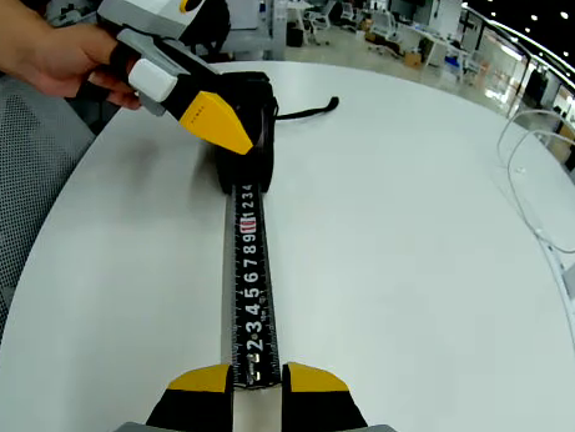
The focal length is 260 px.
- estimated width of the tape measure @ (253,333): 2.0 centimetres
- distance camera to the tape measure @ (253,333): 11.6 centimetres
